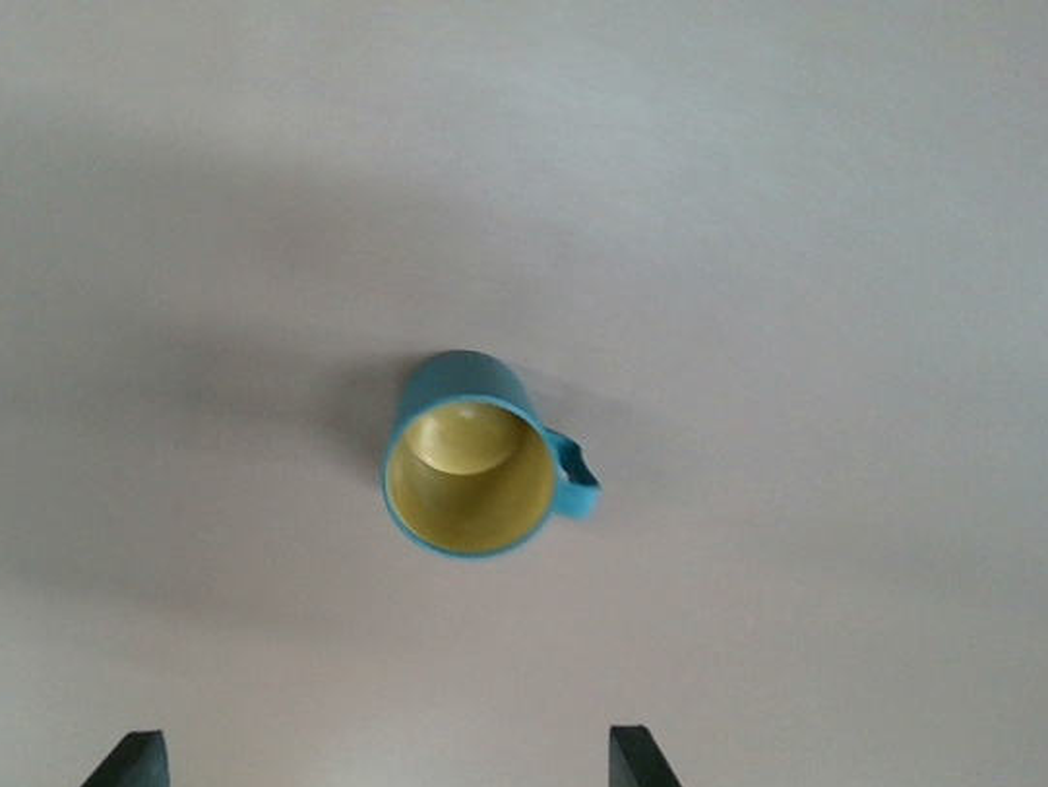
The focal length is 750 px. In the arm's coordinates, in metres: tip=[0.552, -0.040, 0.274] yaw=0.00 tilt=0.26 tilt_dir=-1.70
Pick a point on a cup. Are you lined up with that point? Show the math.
Cup: pixel (473, 479)
Where the gripper would land: (430, 393)
Gap right in the image ≈ 0.025 m
Gap up in the image ≈ -0.050 m
Image right, in the arm's axes = (cos(yaw), sin(yaw)) = (cos(0.00), sin(0.00)) = (1.000, 0.000)
Image up, in the arm's axes = (-sin(yaw), cos(yaw)) = (0.000, 1.000)
Move = gap right × image right + gap up × image up = 0.025 × (1.000, 0.000) + (-0.050) × (0.000, 1.000) = (0.025, -0.050) m
New position = tip + move = (0.552, -0.040) + (0.025, -0.050) = (0.577, -0.090) m
Distance to move = √(0.025² + (-0.050)²) = 0.056 m
Lined up (within 0.02 m)? 0.056 ≥ 0.02, so no
